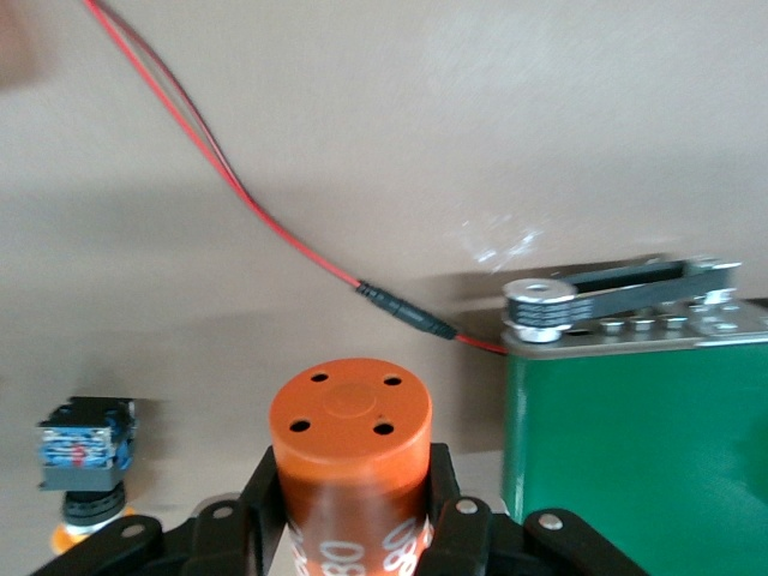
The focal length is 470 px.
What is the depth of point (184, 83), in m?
0.208
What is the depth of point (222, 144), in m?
0.218
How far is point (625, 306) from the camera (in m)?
0.202
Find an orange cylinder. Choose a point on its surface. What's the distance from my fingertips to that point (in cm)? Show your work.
Where the fingertips would meet: pixel (358, 469), depth ≈ 16.4 cm
Orange cylinder: pixel (351, 420), depth ≈ 12.5 cm
Ahead = object depth - fingertip depth = 12.5 - 16.4 = -3.9 cm
Right of the fingertips ≈ 0.0 cm
Down from the fingertips ≈ -2.8 cm
Total distance = √(ahead² + right² + down²) = √((-3.9)² + 0.0² + (-2.8)²) = 4.8 cm
